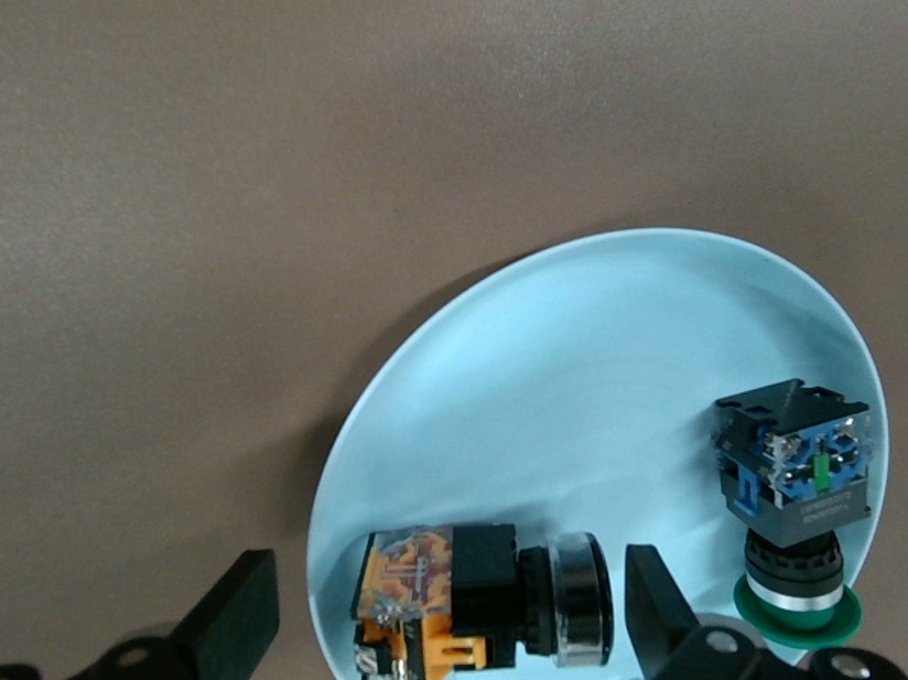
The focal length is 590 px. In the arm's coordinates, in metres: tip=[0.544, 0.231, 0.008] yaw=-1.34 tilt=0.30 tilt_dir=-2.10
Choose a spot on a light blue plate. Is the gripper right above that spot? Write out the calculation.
Light blue plate: pixel (545, 405)
Spot straight below the gripper: (454, 558)
Offset right in the image ~ 0.031 m
Offset up in the image ~ 0.036 m
Image right, in the arm's axes = (cos(yaw), sin(yaw)) = (cos(-1.34), sin(-1.34)) = (0.229, -0.973)
Image up, in the arm's axes = (-sin(yaw), cos(yaw)) = (0.973, 0.229)
Move = offset right * image right + offset up * image up = 0.031 * (0.229, -0.973) + 0.036 * (0.973, 0.229) = (0.042, -0.022) m
New position = tip + move = (0.544, 0.231) + (0.042, -0.022) = (0.586, 0.209) m
Distance to move = sqrt(0.042**2 + (-0.022)**2) = 0.047 m
Lined up (within 0.02 m)? 0.047 >= 0.02, so no
